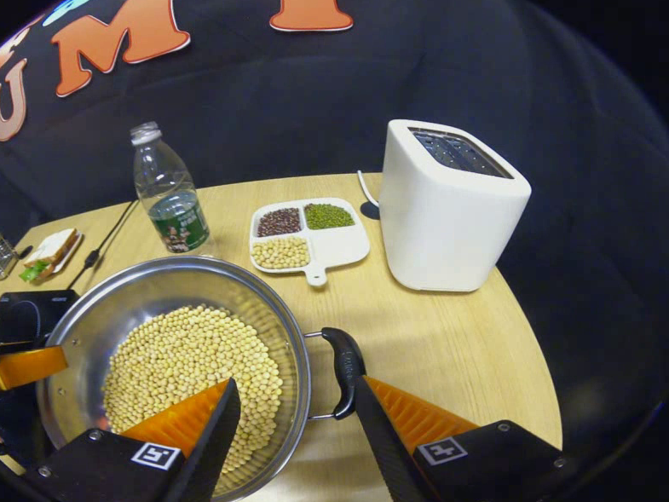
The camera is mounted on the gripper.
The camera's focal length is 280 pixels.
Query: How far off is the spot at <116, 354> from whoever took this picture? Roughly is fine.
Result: Somewhere near 0.20 m.
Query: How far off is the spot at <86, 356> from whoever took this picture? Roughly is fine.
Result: Somewhere near 0.17 m.
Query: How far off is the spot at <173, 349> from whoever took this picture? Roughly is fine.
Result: Somewhere near 0.21 m.
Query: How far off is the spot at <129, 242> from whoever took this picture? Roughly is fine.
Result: Somewhere near 0.38 m.
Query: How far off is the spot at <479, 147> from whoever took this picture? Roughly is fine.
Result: Somewhere near 0.28 m.
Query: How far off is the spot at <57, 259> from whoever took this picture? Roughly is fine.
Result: Somewhere near 0.29 m.
